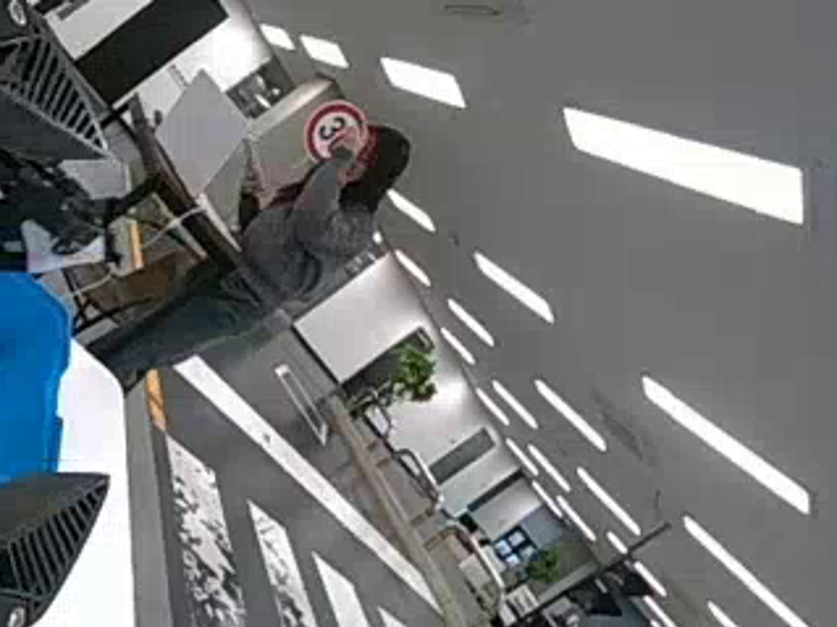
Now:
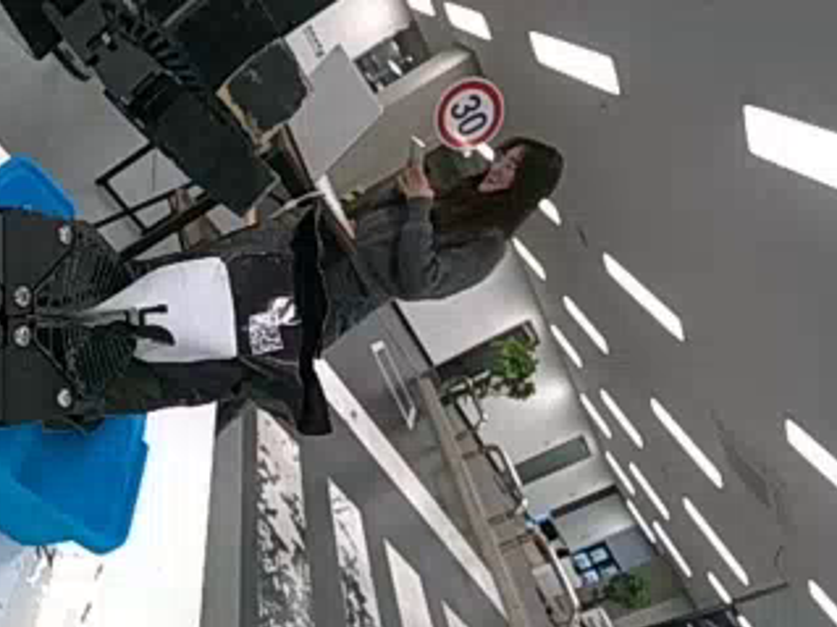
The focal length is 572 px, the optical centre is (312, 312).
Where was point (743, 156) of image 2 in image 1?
[568, 151]
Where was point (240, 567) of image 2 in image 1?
[169, 601]
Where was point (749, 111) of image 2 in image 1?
[568, 113]
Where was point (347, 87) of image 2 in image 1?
[214, 109]
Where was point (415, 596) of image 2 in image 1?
[351, 604]
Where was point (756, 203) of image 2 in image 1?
[588, 191]
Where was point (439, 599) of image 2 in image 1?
[374, 604]
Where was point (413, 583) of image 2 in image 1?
[346, 592]
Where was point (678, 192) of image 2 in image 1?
[527, 190]
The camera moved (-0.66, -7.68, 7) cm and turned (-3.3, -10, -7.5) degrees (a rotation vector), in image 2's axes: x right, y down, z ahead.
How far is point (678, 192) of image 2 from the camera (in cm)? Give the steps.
Same point in image 1: (527, 190)
Lens distortion: small
Corrected for the turn = (527, 190) rotated by (3.3, 10, 7.5) degrees = (673, 182)
Parallax in y = 182 - 192 = -10 px
Pixels from centre = 182 - 312 = -130 px
Depth = (focal length * move down - pixels from centre * move ahead) / parallax = (572 * (-7.68) - (-130) * 7) / (-10) = (-4392.96 - (-910)) / (-10) = -3482.96 / (-10) = 348.3 cm
